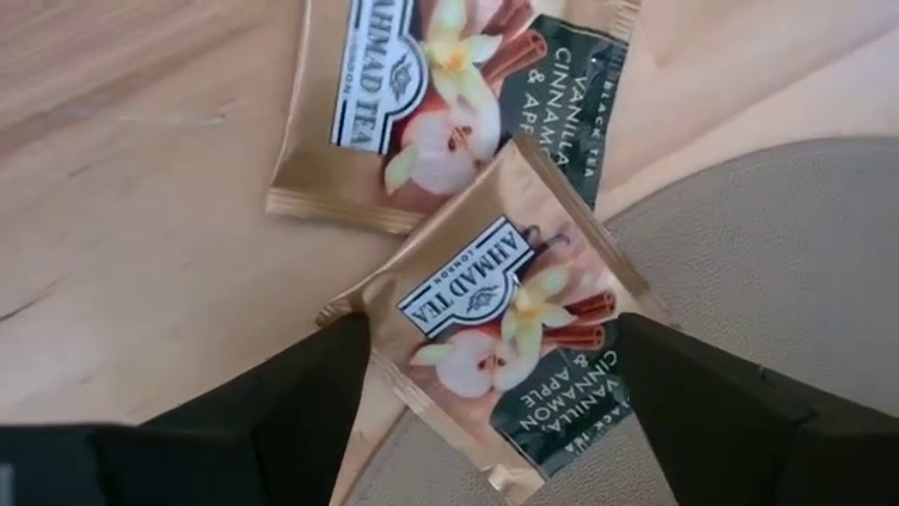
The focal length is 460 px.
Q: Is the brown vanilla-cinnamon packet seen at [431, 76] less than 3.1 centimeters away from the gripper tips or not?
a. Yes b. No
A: b. No
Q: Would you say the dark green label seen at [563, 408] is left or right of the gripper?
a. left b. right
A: b. right
